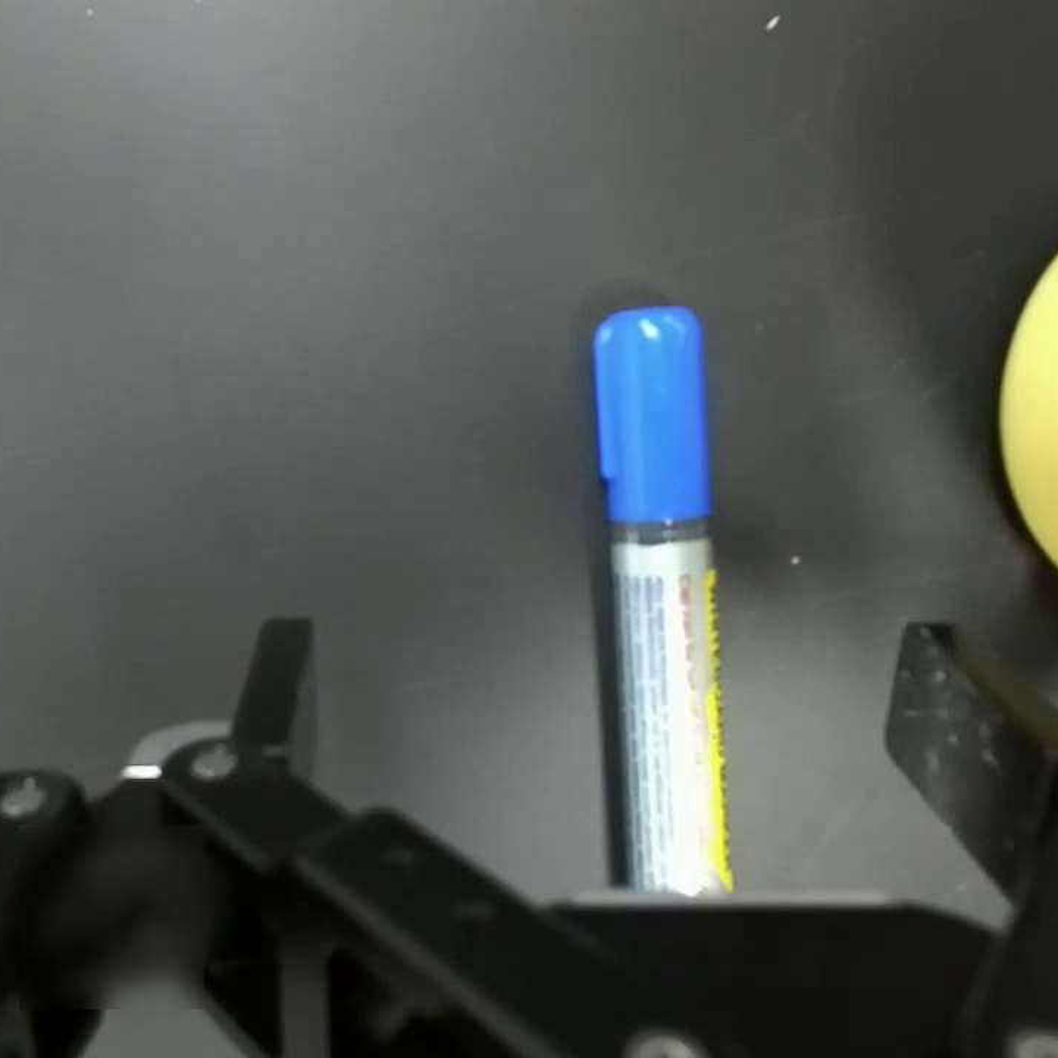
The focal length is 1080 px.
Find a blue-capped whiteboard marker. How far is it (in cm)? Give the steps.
Position in the image: (647, 343)
Opposite edges: (615, 604), (715, 598)
Apparent span = sqrt((715 - 615)^2 + (604 - 598)^2) = 100 px
Physical span ≈ 1.7 cm
Depth = focal length * physical span / apparent span = 1080 * 1.7 / 100 = 18.4 cm
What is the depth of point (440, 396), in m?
0.197
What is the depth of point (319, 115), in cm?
19.0
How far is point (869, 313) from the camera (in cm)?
19.5
